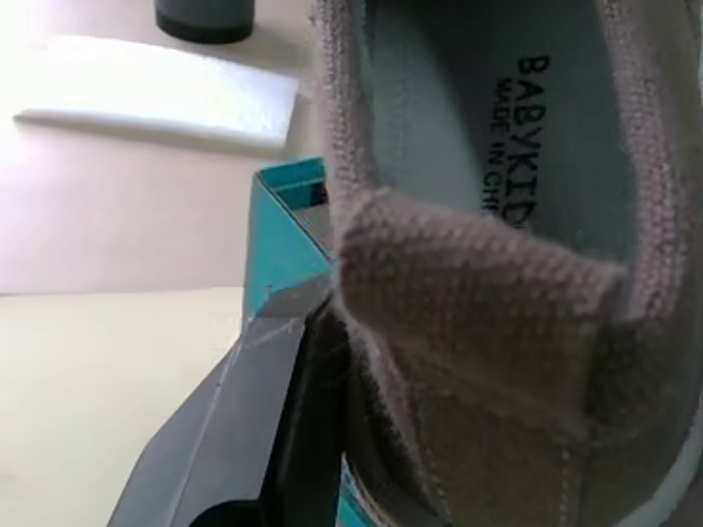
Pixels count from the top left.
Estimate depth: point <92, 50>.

Approximately 464 mm

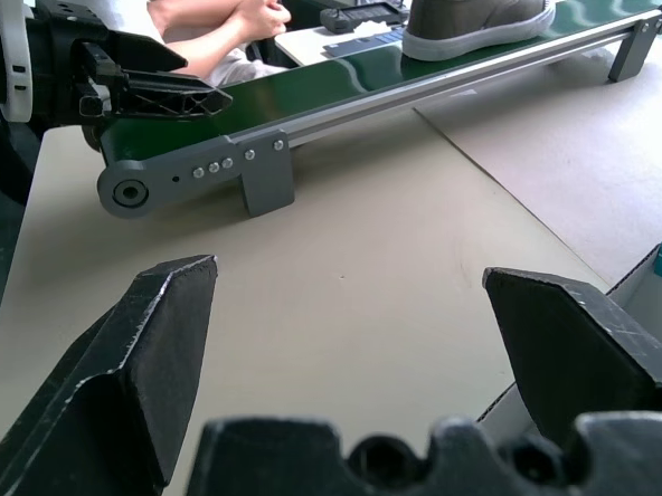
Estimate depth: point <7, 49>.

Approximately 219 mm

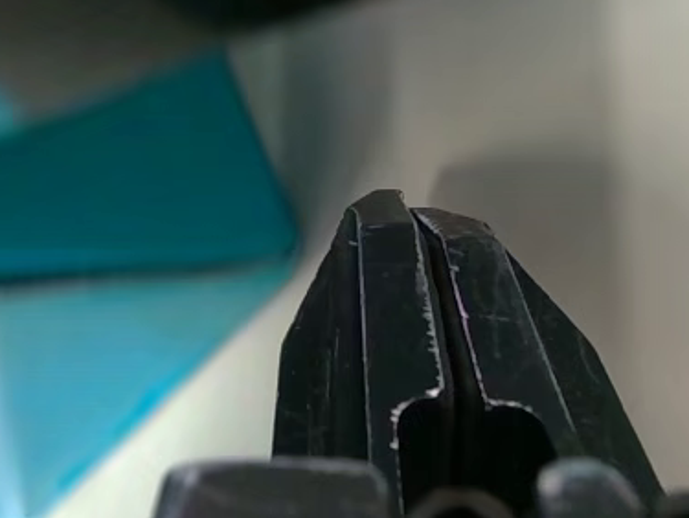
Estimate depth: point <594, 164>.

Approximately 92 mm

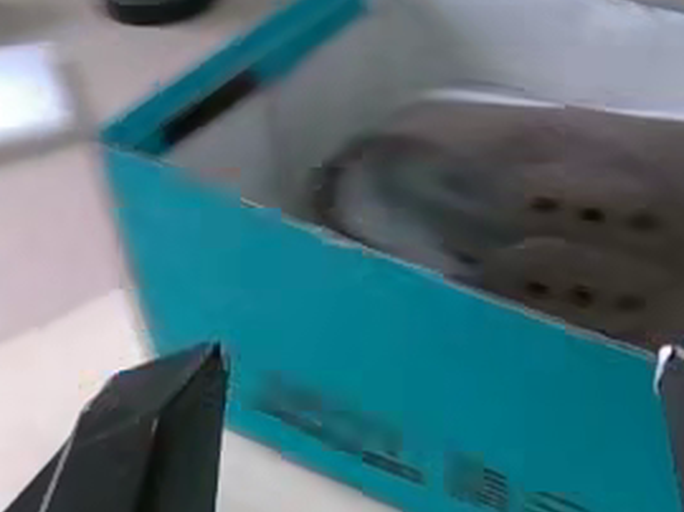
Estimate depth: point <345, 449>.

Approximately 260 mm

